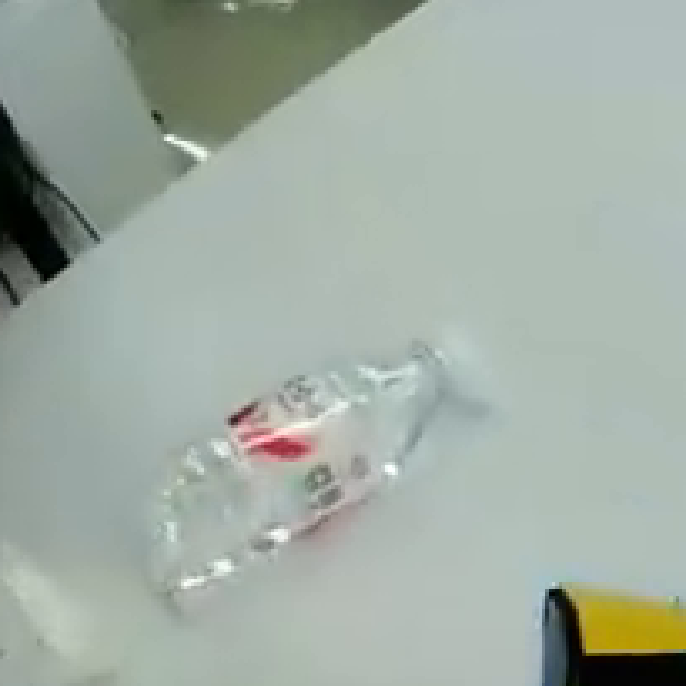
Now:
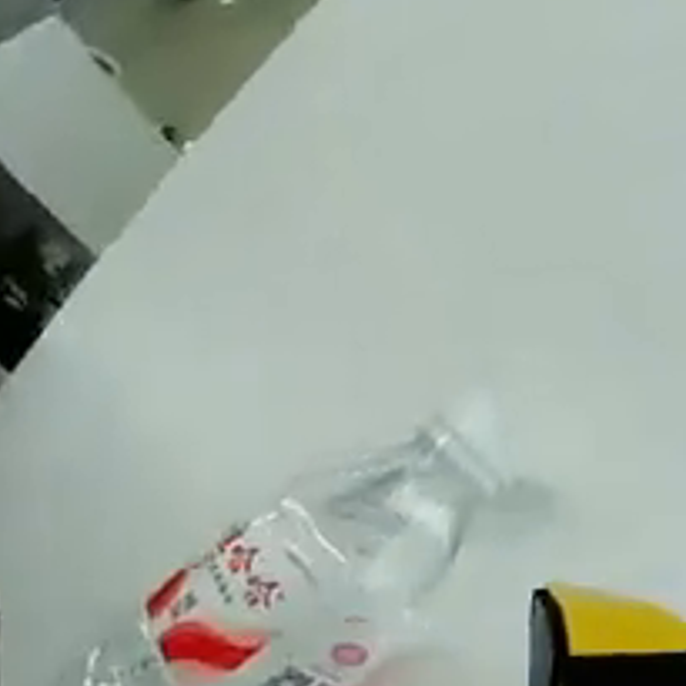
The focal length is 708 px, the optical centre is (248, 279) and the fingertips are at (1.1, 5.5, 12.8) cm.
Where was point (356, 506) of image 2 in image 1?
[370, 380]
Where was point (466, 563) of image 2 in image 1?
[425, 445]
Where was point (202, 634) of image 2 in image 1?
[264, 434]
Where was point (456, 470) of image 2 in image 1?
[441, 371]
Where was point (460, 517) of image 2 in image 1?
[429, 407]
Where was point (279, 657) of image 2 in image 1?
[317, 457]
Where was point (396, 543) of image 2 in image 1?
[399, 403]
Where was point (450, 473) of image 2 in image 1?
[434, 375]
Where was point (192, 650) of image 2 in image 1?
[257, 443]
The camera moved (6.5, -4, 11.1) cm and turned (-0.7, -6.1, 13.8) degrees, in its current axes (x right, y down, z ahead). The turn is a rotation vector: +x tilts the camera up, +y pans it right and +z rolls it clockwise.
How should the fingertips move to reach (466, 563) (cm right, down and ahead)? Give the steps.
Same point in image 1: (425, 445)
Lens distortion: too large to triangulate
Depth by eye ≈ 19.5 cm
Right of the camera ≈ 6.6 cm
Down from the camera ≈ 8.6 cm
From the fingertips = (right, down, depth) - fingertips = (6.6, 8.6, 19.5) - (1.1, 5.5, 12.8) = (5.5, 3.1, 6.7) cm
Between the fingers? no
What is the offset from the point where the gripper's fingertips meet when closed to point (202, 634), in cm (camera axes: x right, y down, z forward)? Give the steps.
Same point in image 1: (264, 434)
Lens distortion: too large to triangulate
Depth by eye ≈ 16.9 cm
Right of the camera ≈ -1.2 cm
Down from the camera ≈ 9.3 cm
From the fingertips = (right, down, depth) - fingertips = (-1.2, 9.3, 16.9) - (1.1, 5.5, 12.8) = (-2.3, 3.8, 4.1) cm
Between the fingers? no
